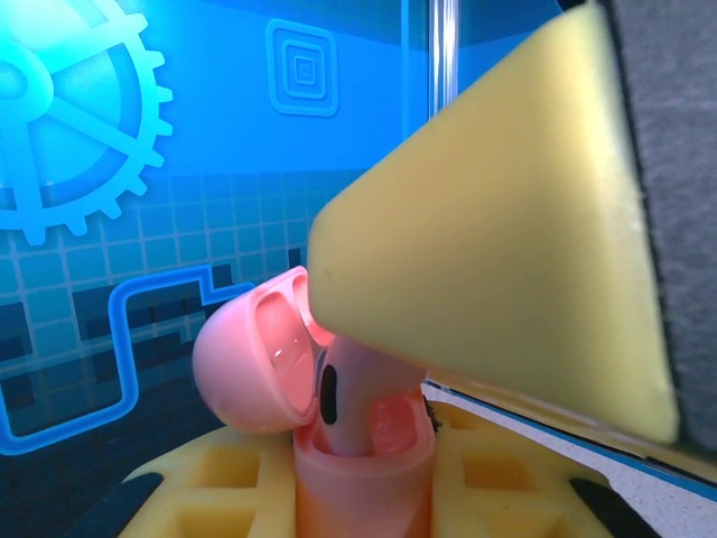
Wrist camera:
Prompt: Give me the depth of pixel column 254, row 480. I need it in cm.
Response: Roughly 6.6 cm.

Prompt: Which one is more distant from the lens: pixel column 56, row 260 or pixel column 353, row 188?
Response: Pixel column 56, row 260.

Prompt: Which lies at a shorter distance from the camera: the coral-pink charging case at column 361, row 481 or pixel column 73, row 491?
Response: The coral-pink charging case at column 361, row 481.

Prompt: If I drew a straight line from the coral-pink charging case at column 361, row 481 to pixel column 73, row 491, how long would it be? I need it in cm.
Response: Roughly 54.7 cm.

